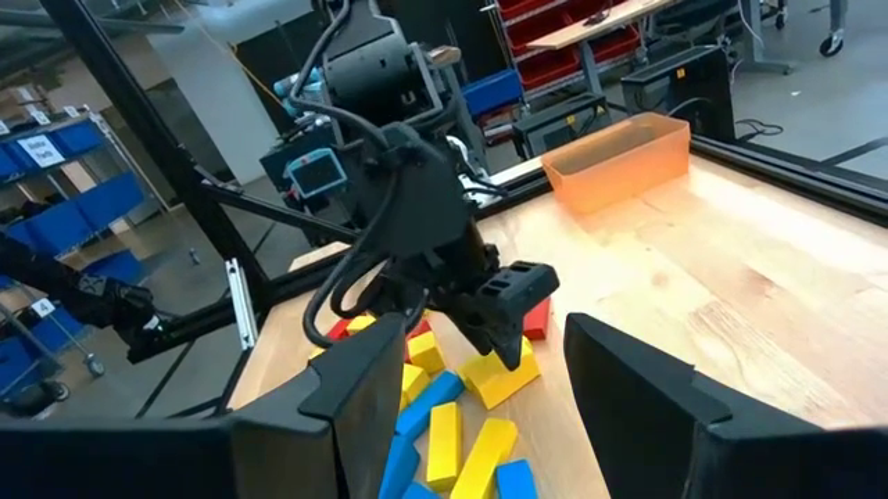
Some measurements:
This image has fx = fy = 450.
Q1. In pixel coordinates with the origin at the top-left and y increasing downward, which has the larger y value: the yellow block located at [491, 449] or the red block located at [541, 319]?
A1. the yellow block

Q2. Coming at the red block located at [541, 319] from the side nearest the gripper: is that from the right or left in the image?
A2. left

